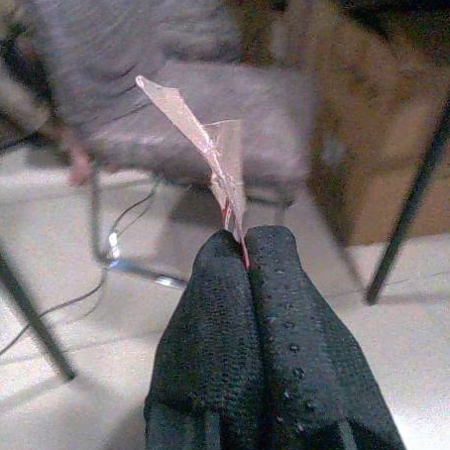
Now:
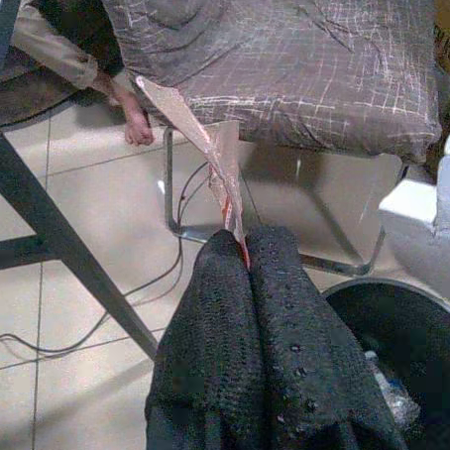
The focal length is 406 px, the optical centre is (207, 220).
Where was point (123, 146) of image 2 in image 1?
[63, 185]
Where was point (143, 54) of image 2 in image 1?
[74, 95]
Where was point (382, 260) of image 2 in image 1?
hidden
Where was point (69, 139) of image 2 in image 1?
[15, 176]
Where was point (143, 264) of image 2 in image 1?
[66, 288]
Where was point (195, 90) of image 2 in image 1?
[118, 129]
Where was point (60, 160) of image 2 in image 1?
[4, 192]
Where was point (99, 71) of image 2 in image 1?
[50, 118]
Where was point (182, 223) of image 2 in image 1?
[109, 255]
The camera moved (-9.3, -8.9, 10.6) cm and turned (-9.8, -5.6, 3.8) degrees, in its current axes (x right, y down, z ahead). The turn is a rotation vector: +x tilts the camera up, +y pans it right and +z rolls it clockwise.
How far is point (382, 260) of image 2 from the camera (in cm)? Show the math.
In image 1: hidden, so can't triangulate
Depth: about 87.6 cm
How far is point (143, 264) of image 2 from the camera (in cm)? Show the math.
In image 1: (66, 288)
Lens distortion: small
Corrected for the turn = (66, 288) rotated by (9.8, 5.6, -3.8) degrees = (113, 225)
Parallax in y = 225 - 264 = -39 px
Pixels from centre = 225 - 220 = 5 px
Depth = (focal length * move down - pixels from centre * move ahead) / parallax = (406 * (-8.9) - 5 * 10.6) / (-39) = (-3613.4 - 53) / (-39) = -3666.4 / (-39) = 94.0 cm
